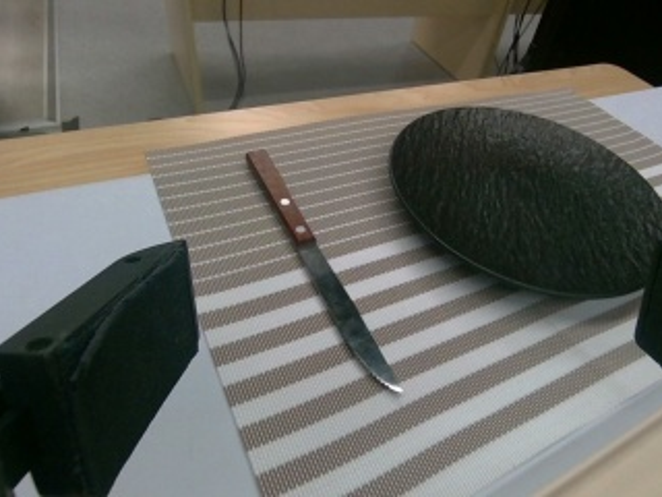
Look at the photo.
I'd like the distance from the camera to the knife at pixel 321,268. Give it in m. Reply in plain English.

The camera is separated from the knife at pixel 321,268 by 0.273 m.

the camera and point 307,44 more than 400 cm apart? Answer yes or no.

No.

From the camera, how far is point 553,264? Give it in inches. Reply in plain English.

In camera coordinates, point 553,264 has a depth of 11.0 in.

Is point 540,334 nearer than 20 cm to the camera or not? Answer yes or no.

No.

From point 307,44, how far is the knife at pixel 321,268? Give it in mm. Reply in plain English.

Measured point to point, point 307,44 and the knife at pixel 321,268 are 2142 mm apart.

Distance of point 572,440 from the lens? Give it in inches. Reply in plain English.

Relative to the camera, point 572,440 sits at a depth of 8.3 in.

